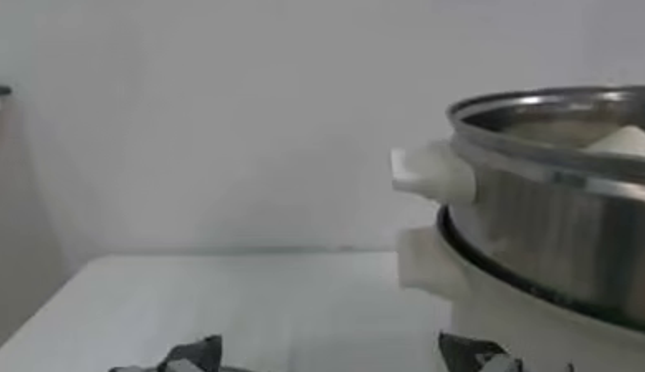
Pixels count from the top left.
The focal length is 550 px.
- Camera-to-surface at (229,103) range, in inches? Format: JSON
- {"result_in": 26.0}
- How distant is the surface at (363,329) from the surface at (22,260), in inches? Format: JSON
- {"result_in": 19.4}
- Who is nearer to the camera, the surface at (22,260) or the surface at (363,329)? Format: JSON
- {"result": "surface at (363,329)"}
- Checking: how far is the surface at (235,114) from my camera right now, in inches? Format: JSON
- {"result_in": 26.1}
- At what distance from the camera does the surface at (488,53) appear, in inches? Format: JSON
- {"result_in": 25.1}
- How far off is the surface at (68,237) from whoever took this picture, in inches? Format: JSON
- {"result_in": 27.9}
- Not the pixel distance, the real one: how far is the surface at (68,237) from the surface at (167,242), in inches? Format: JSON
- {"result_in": 5.3}
